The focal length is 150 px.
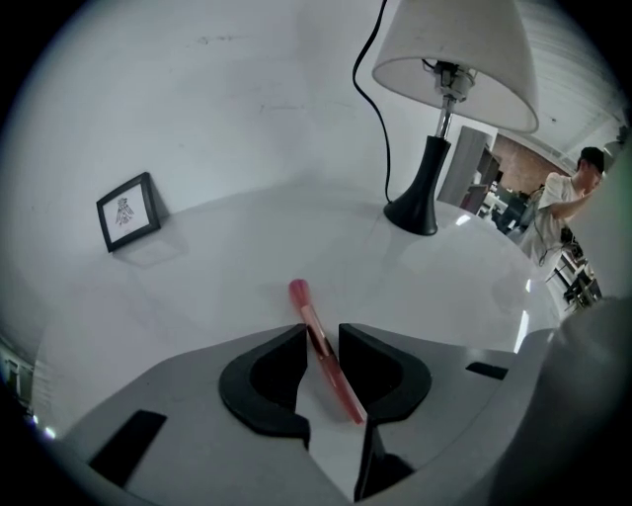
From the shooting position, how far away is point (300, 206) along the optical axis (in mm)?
248

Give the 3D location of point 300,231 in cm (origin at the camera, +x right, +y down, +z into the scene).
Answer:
(-2.5, -2.7, 19.8)

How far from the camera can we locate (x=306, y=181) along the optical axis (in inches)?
13.17

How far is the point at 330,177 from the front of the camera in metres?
0.354

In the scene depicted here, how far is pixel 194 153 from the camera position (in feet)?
0.637

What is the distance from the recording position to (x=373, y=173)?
403 mm

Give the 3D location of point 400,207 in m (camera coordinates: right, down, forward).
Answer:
(0.131, -0.073, 0.219)

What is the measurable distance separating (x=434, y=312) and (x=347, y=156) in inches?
14.76

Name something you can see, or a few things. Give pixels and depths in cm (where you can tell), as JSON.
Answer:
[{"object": "slim pink makeup tube", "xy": [301, 295], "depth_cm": 12.6}, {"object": "person", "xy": [578, 188]}]

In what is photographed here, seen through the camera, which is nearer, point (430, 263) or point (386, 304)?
point (386, 304)

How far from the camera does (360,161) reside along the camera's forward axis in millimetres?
361

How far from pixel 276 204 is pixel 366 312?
8.75 inches

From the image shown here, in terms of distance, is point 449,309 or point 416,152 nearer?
point 449,309

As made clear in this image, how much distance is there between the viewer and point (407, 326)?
0.362 ft

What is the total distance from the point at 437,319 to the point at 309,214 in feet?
0.694

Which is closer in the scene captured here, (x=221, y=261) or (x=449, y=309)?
(x=449, y=309)

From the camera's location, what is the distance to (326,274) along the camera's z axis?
0.492 ft

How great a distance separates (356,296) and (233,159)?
315mm
